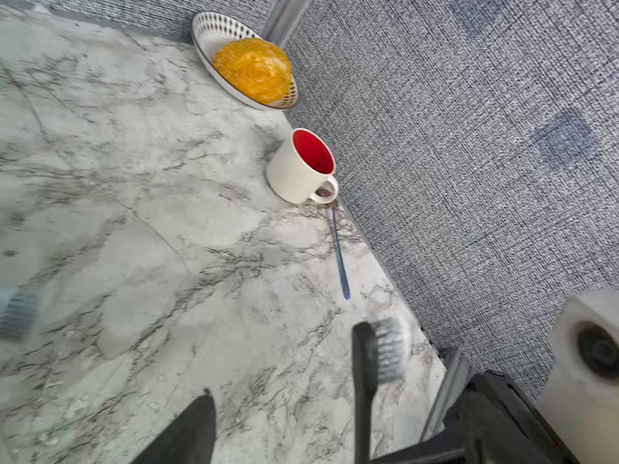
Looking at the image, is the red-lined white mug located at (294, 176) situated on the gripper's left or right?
Left
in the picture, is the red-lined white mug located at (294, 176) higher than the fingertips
Yes
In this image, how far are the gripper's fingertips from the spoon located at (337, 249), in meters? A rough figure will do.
Around 0.42 m
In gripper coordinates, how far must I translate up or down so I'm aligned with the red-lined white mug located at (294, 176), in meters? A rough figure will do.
0.05 m down
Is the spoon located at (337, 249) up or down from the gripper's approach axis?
Down
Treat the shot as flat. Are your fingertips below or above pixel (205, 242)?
Below
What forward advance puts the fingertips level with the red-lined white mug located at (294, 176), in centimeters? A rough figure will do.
Around 38 cm
